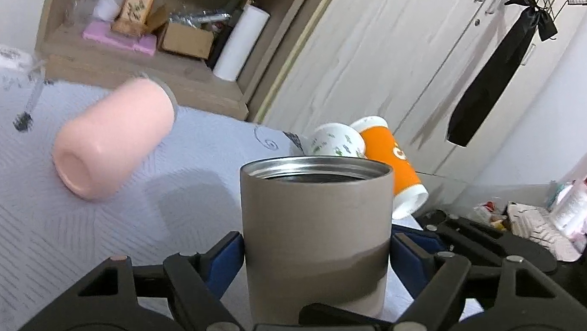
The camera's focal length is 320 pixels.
**Question:** If this photo were mirrored left-to-right, would the pink cup at 114,143 then appear to the right of the taupe metal-lined tumbler?
**Answer:** yes

**Question:** Supposing the image were spun a quarter turn four times, would the pink cup at 114,143 lie to the right or left of the taupe metal-lined tumbler?
**Answer:** left

**Question:** Sorting by position in the frame with the highest in the image listed first, which of the taupe metal-lined tumbler or the white patterned cup at 338,141 comes first?
**Answer:** the white patterned cup

**Question:** Is it false that the white patterned cup at 338,141 is closer to the camera than the taupe metal-lined tumbler?
**Answer:** yes

**Question:** If the taupe metal-lined tumbler were perfectly sharp in this shot, would any blur on the pink cup at 114,143 come from it being behind the focus or in front of the focus?
**Answer:** behind the focus

